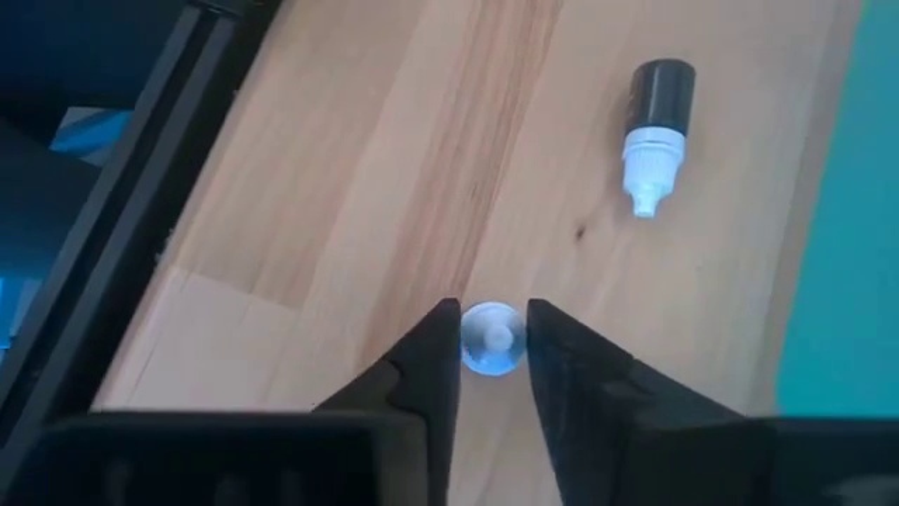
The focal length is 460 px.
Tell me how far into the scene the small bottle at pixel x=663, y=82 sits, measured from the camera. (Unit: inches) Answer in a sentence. It's about 5.4 inches away.
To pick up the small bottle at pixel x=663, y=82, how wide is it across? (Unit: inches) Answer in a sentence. I'd put it at 0.6 inches.
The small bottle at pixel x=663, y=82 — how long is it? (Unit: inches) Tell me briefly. Maybe 1.9 inches.
